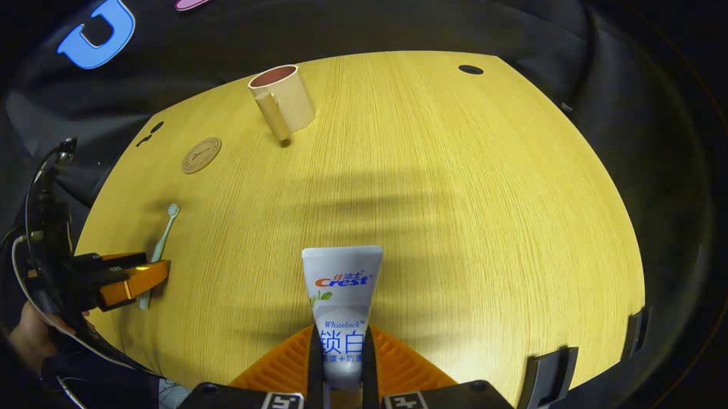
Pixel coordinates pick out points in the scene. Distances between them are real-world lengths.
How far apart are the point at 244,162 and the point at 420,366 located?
0.36 meters

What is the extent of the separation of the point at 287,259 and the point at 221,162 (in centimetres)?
24.1

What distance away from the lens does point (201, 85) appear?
1.779 feet

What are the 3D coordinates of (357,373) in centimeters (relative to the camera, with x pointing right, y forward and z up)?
(-0.1, 10.1, -10.0)

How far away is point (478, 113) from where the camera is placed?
33.4cm

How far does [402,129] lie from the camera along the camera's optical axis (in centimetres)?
32.8

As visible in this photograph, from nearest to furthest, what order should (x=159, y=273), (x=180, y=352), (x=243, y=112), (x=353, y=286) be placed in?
(x=353, y=286), (x=180, y=352), (x=159, y=273), (x=243, y=112)

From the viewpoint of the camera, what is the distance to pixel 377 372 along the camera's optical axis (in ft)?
0.28

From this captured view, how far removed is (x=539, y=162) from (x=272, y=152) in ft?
1.25

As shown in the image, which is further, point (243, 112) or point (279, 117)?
point (243, 112)

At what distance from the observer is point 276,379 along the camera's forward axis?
0.07 m

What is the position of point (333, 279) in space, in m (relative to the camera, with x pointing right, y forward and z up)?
(-0.018, 0.138, -0.050)

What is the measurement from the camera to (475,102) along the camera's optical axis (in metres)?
0.35

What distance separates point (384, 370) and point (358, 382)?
2.7 cm

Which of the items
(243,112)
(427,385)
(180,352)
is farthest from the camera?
(243,112)

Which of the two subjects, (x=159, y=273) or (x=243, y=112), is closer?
(x=159, y=273)

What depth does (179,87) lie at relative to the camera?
1.705 feet

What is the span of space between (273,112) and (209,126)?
0.28m

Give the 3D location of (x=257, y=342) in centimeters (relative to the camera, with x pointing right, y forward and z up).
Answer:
(-10.2, 19.0, -15.3)

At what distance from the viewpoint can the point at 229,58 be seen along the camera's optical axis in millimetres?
475

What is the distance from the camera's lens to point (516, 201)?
24.4cm

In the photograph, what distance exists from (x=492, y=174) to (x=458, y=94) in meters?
0.20

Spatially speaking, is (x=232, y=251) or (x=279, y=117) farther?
(x=279, y=117)
